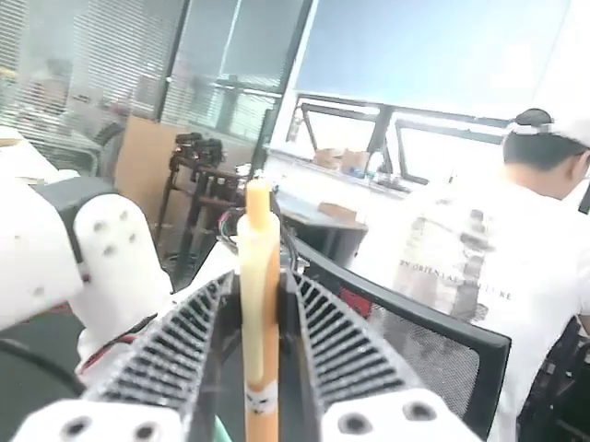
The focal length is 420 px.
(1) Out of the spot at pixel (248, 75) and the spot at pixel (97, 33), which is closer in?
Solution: The spot at pixel (97, 33).
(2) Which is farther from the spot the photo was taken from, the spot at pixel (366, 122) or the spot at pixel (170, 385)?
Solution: The spot at pixel (366, 122).
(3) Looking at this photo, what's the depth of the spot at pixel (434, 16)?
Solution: 201 cm.
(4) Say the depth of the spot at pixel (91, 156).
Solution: 215 cm.
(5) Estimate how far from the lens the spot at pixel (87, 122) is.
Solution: 211 cm.
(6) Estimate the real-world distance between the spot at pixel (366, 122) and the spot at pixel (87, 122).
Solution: 143 cm.
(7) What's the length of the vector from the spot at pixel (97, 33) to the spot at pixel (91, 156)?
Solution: 60 cm.
